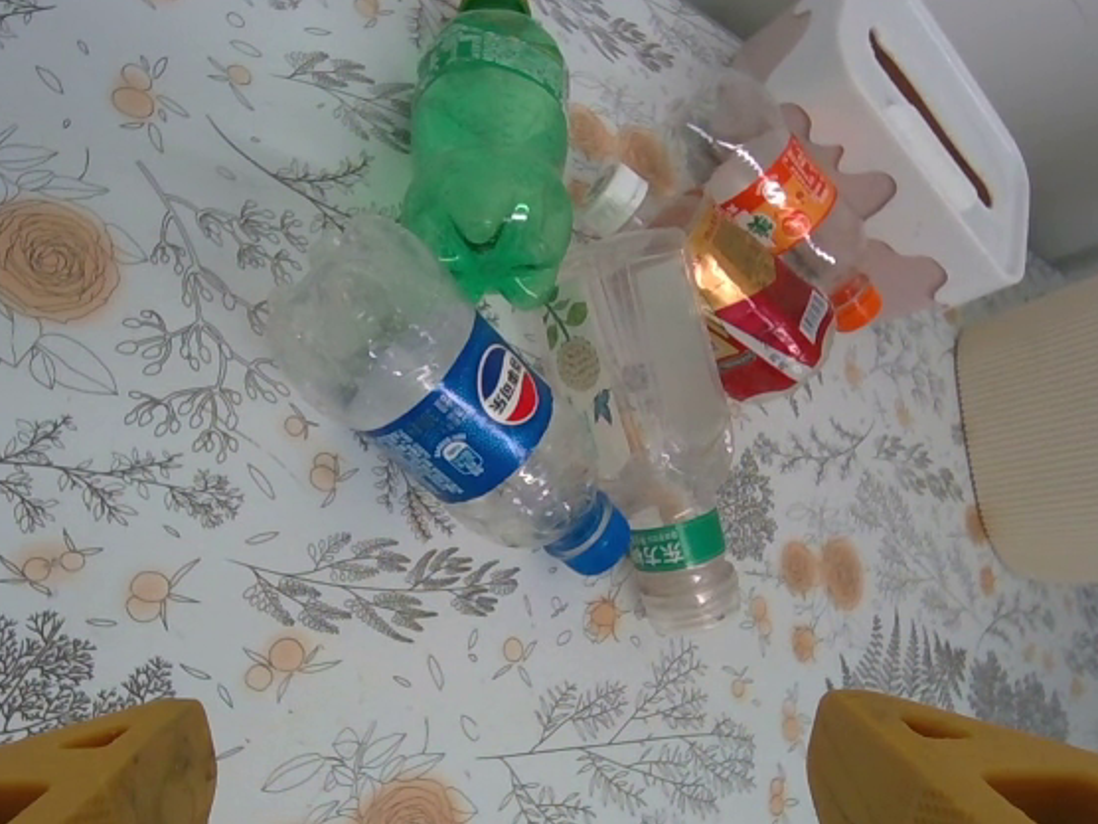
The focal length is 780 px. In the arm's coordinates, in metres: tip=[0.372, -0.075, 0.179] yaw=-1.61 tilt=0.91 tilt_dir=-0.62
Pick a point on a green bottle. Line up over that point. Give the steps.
Green bottle: at (488, 206)
Where the gripper would land: (182, 695)
Error right in the image ≈ 0.069 m
Error up in the image ≈ 0.155 m
Image right, in the arm's axes = (cos(yaw), sin(yaw)) = (cos(-1.61), sin(-1.61)) = (-0.039, -0.999)
Image up, in the arm's axes = (-sin(yaw), cos(yaw)) = (0.999, -0.039)
Move = error right × image right + error up × image up = 0.069 × (-0.039, -0.999) + 0.155 × (0.999, -0.039) = (0.152, -0.075) m
Goal = tip + move = (0.372, -0.075) + (0.152, -0.075) = (0.524, -0.150) m
Distance to move = √(0.152² + (-0.075)²) = 0.169 m
Lined up to begin with (within 0.02 m)? 0.169 ≥ 0.02, so no
